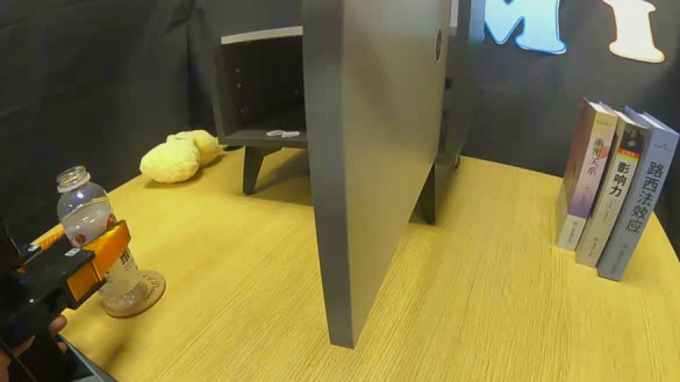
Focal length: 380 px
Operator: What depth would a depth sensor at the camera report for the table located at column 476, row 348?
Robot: 307 mm
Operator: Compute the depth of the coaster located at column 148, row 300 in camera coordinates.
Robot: 392 mm
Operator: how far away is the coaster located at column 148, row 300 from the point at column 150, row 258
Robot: 109 mm
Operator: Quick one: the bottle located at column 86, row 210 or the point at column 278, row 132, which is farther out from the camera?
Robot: the point at column 278, row 132
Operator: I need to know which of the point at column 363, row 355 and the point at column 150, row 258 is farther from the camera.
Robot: the point at column 150, row 258
